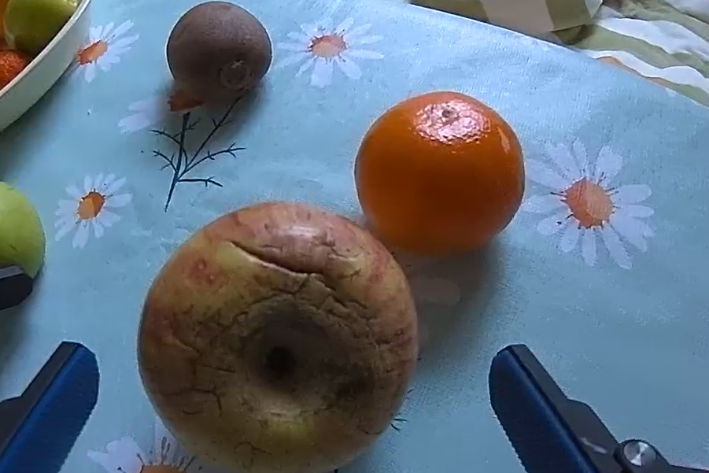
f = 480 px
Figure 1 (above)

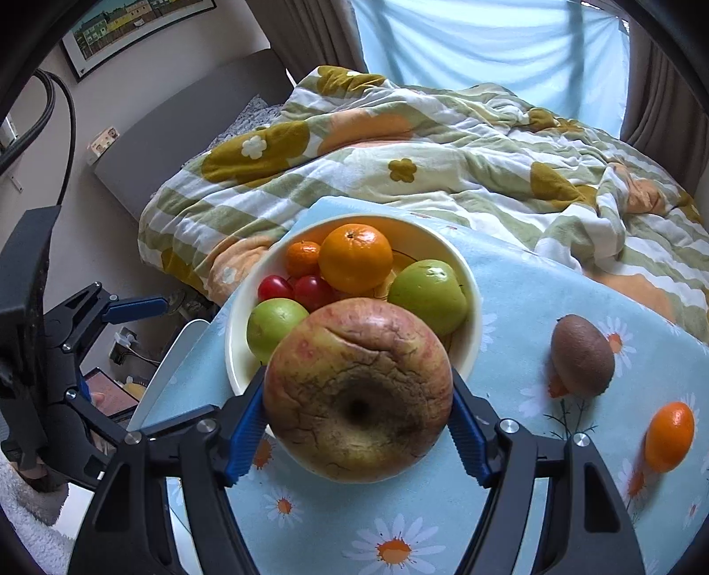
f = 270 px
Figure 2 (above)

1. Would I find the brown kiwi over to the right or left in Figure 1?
left
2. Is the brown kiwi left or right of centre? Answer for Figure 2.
right
